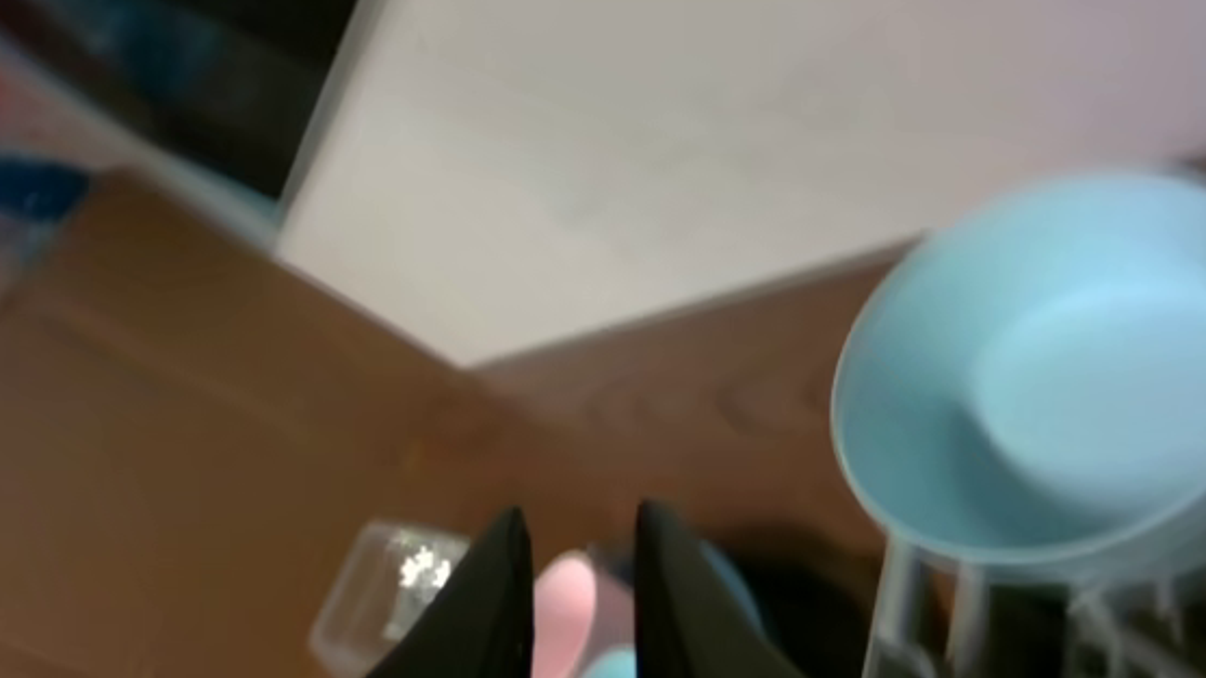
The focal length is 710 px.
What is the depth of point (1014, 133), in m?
0.355
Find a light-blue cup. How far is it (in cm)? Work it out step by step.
Pixel: (1053, 380)
Opposite edges: (1050, 183), (1050, 581)
Size in the image = 581 − 183 = 398 px
Real size ≈ 11.5 cm
Depth = focal length × real size ÷ size in the image = 710 × 11.5 ÷ 398 = 20.5 cm
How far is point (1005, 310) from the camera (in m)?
0.236
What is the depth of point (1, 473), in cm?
88.6
